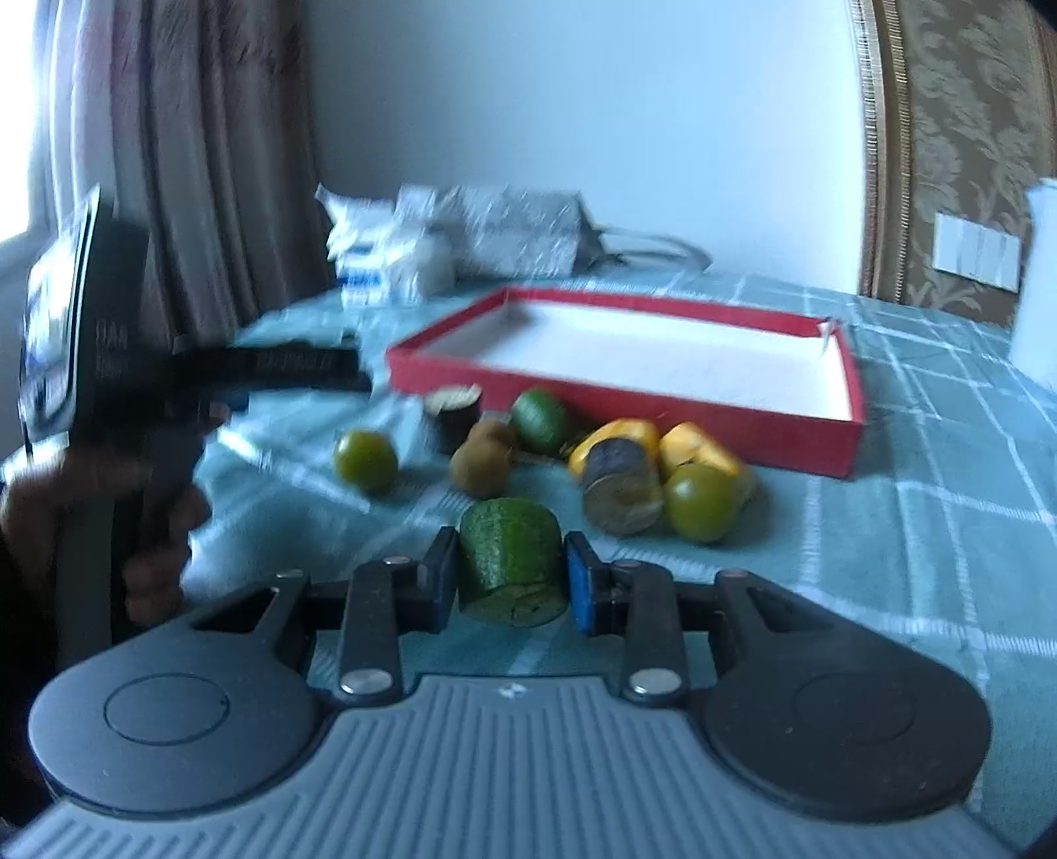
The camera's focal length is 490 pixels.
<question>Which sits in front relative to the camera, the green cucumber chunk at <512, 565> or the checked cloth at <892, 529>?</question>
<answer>The green cucumber chunk is closest.</answer>
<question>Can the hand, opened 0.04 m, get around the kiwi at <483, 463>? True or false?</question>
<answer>True</answer>
